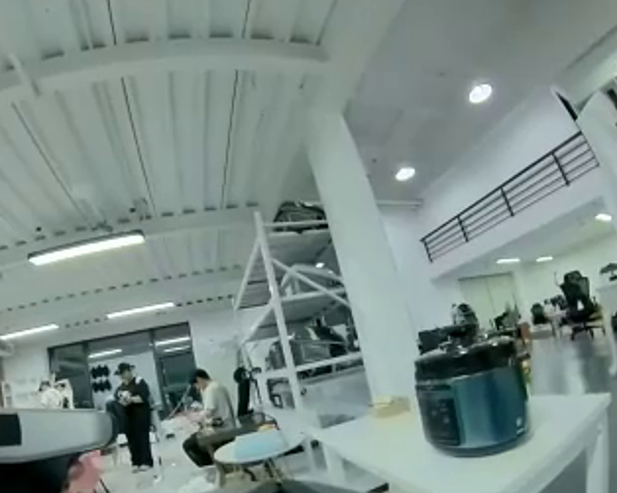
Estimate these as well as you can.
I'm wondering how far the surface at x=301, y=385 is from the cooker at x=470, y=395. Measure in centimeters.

135 cm

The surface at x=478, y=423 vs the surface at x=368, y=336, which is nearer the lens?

the surface at x=478, y=423

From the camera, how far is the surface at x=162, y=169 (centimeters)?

250 cm

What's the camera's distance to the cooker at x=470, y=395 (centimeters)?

51 cm

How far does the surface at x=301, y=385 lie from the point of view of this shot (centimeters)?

168 cm

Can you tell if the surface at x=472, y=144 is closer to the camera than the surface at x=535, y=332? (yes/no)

no

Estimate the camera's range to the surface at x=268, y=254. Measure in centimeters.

178 cm

